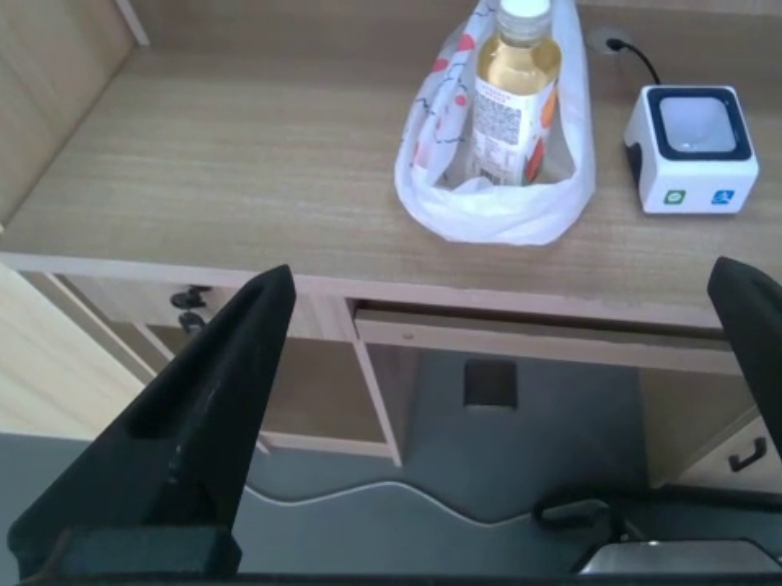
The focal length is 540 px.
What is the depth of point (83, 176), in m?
0.541
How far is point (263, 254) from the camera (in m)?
0.489
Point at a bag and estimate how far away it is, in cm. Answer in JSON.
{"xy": [473, 210], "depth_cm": 42.2}
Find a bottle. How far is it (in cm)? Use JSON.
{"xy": [520, 56], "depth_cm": 40.6}
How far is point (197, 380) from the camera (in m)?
0.094
